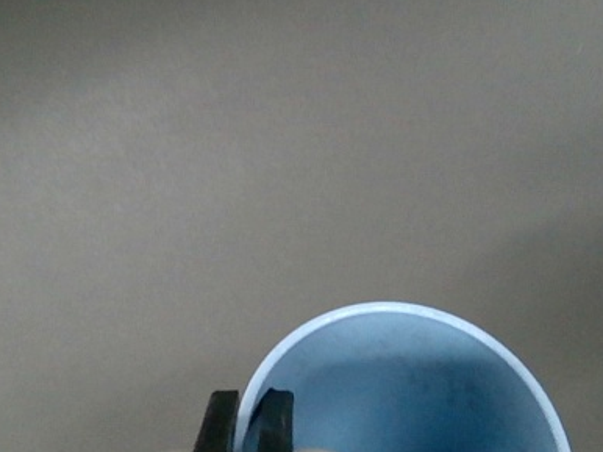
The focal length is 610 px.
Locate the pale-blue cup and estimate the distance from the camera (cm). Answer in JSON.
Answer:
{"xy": [427, 429], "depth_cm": 19.0}

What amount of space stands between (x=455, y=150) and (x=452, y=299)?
0.331 feet

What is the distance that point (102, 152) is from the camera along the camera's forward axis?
43.3 centimetres

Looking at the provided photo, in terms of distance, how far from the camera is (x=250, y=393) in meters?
0.152

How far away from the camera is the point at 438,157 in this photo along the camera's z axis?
0.403m

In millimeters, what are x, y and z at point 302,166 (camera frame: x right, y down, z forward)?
(0, -41, 416)

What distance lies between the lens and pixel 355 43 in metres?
0.399

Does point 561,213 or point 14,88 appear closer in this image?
point 561,213

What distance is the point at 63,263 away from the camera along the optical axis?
1.475 feet

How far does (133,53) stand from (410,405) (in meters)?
0.327

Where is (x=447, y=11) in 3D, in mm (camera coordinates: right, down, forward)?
(94, -137, 388)

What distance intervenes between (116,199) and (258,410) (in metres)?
0.316

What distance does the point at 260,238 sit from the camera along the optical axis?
0.427 metres

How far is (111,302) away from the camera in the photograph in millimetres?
449

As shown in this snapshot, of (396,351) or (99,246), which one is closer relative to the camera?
(396,351)

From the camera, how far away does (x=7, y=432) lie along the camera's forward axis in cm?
47.9
